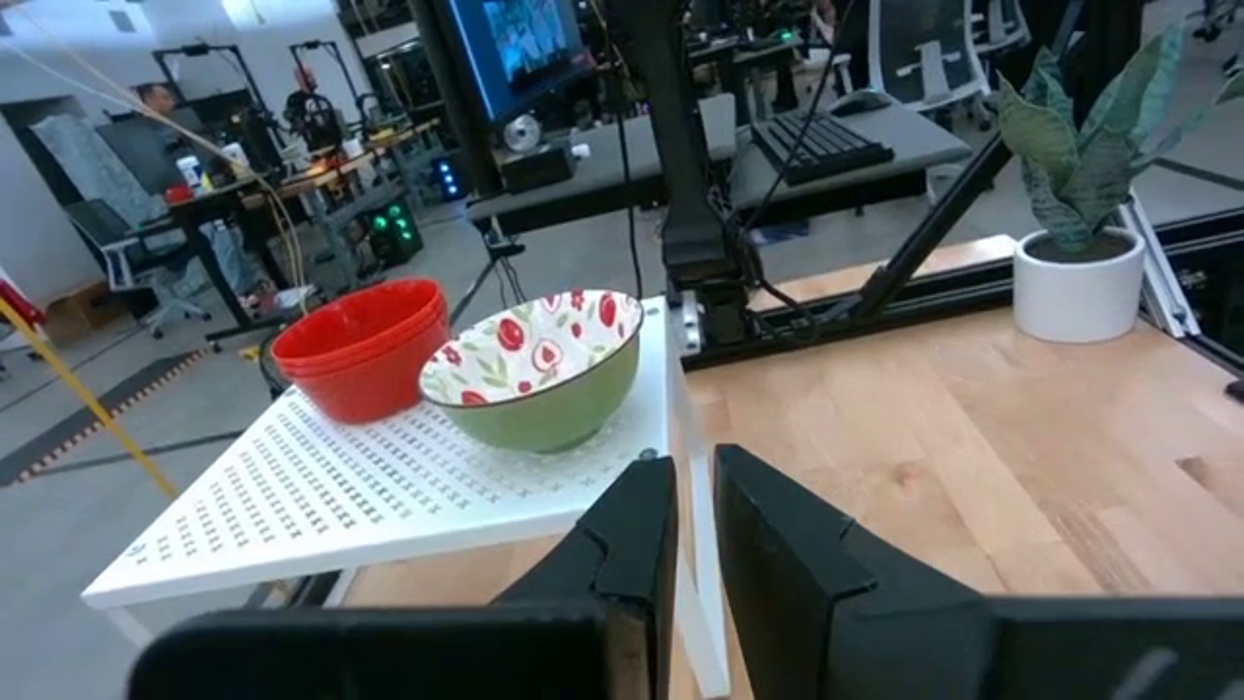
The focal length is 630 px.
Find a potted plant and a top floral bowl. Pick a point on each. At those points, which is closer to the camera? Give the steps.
Potted plant: at (1081, 255), depth ≈ 55.6 cm
Top floral bowl: at (558, 339), depth ≈ 39.0 cm
Depths: 39.0 < 55.6
Closer to the camera: top floral bowl
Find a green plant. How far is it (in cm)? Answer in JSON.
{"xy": [1085, 164], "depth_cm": 49.5}
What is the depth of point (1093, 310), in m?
0.540
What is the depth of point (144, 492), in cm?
262.2
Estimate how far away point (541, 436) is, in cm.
30.5
